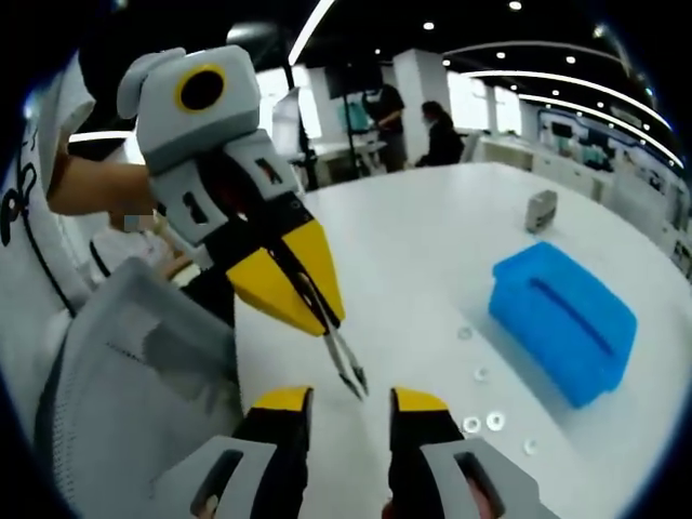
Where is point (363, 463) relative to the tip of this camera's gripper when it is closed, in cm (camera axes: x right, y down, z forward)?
(0.6, 7.0, -0.6)

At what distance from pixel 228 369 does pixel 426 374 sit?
0.202 metres

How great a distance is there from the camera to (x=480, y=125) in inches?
149.87

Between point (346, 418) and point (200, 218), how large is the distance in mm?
165

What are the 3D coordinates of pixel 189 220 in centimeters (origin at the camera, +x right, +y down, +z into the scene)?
(-7.3, -2.5, 8.4)

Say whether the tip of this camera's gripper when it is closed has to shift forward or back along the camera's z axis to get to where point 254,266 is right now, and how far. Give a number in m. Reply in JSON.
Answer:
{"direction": "back", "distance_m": 0.039}

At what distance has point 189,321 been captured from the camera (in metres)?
0.194

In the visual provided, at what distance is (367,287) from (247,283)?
0.655ft

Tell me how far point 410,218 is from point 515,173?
2.294ft

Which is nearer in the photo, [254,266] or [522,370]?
[254,266]

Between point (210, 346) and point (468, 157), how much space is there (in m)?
2.070

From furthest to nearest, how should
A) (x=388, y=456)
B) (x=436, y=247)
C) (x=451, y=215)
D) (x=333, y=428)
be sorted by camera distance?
(x=451, y=215)
(x=436, y=247)
(x=333, y=428)
(x=388, y=456)

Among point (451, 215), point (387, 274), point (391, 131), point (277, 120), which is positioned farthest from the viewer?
point (391, 131)

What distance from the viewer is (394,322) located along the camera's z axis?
0.730 feet

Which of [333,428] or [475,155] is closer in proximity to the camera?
[333,428]

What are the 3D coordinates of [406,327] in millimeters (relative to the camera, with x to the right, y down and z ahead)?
(56, 51, 216)

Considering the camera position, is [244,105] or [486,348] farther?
[486,348]

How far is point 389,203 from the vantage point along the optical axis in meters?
0.489

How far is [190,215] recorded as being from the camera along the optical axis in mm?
85

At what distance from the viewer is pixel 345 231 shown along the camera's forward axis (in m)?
0.402

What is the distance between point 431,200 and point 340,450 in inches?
19.69

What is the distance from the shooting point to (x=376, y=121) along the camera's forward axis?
1.924 m

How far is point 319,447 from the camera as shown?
5.24 inches

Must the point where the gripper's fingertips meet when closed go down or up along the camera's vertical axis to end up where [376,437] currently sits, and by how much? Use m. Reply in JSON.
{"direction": "down", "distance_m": 0.056}

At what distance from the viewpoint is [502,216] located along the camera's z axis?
0.381 m

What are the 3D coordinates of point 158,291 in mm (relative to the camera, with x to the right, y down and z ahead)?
(-192, 16, 170)

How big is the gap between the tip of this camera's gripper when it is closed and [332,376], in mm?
66
